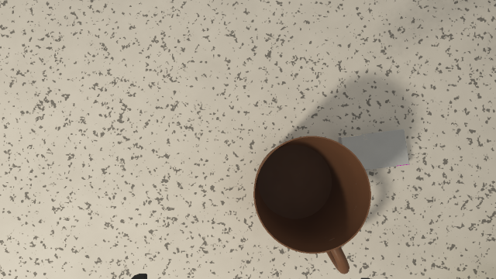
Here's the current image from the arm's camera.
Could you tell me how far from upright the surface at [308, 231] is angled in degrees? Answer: 2
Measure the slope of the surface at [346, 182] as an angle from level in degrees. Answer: 89
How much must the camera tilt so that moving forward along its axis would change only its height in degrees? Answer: 3
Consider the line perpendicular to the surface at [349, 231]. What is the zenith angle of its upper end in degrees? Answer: 90
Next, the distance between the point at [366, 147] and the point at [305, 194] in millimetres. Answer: 91
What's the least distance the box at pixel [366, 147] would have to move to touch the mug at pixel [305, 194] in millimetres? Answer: 15
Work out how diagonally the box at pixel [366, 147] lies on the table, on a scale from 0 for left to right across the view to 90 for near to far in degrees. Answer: 7
